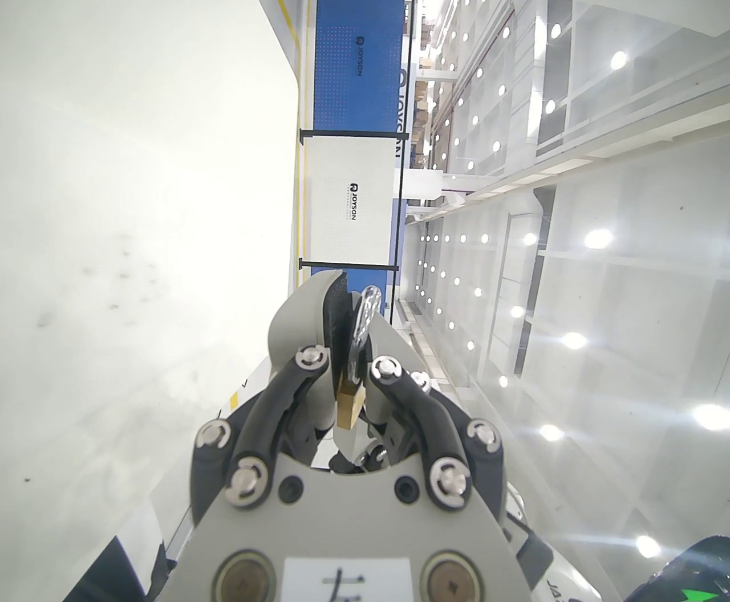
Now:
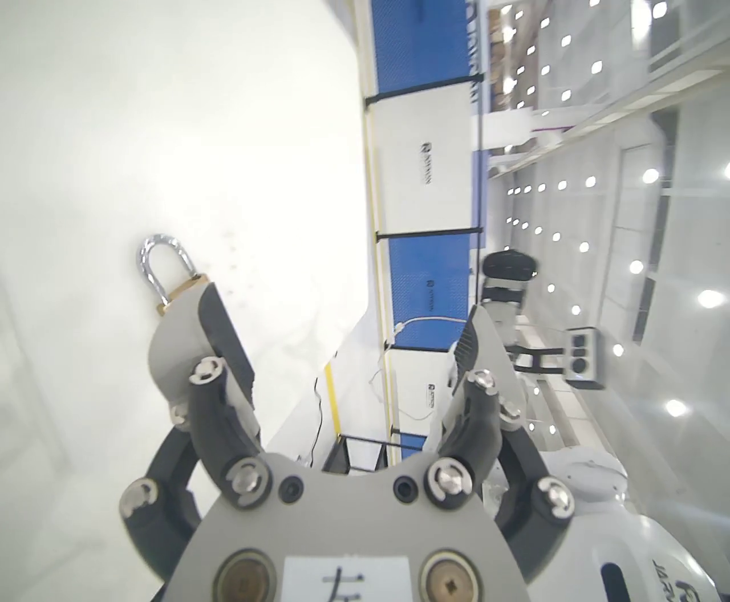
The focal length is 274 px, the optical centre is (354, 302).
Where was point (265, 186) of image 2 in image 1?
[179, 191]
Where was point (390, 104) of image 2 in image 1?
[324, 141]
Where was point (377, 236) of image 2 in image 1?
[301, 262]
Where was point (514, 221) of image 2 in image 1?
[424, 264]
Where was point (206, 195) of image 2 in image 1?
[101, 189]
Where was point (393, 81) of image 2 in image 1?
[328, 122]
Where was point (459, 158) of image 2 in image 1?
[381, 201]
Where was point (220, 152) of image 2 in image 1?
[127, 145]
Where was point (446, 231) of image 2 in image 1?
[366, 266]
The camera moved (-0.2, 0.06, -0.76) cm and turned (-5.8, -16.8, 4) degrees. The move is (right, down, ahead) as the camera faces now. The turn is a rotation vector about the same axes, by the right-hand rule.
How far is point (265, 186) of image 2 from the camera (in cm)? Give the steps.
In image 1: (179, 191)
Lens distortion: small
Without the rotation = (179, 191) rotated by (5.8, 16.8, -4) degrees = (265, 183)
Disparity in y = 183 - 186 = -3 px, too small to triangulate
Depth by eye ≈ 29.6 cm
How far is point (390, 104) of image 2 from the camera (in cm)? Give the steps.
In image 1: (324, 141)
Lens distortion: small
Without the rotation = (324, 141) rotated by (5.8, 16.8, -4) degrees = (393, 100)
Disparity in y = 100 - 104 = -4 px, too small to triangulate
Depth by eye ≈ 267.6 cm
